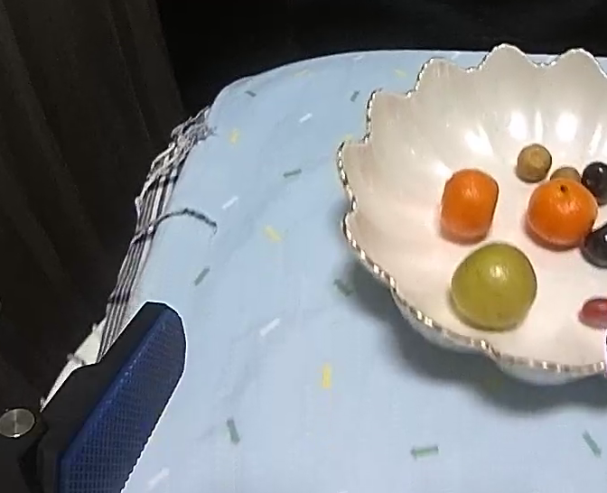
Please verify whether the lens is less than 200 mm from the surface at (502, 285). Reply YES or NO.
NO
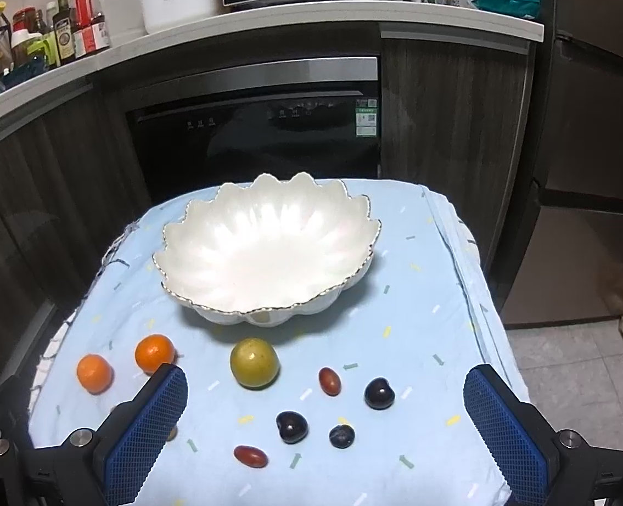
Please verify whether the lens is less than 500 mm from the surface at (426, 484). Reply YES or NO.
YES
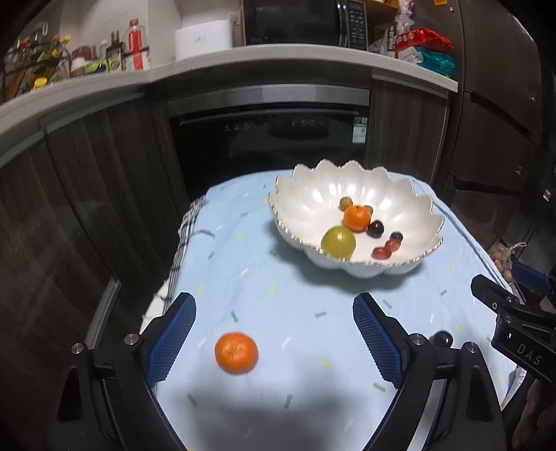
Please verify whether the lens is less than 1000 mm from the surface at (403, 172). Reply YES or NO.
YES
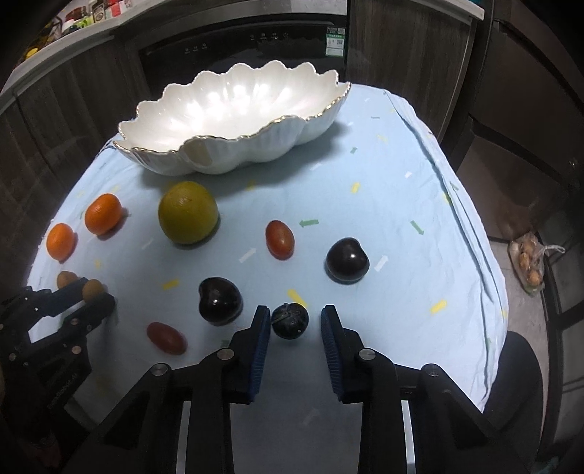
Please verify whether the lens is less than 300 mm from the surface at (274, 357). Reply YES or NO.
YES
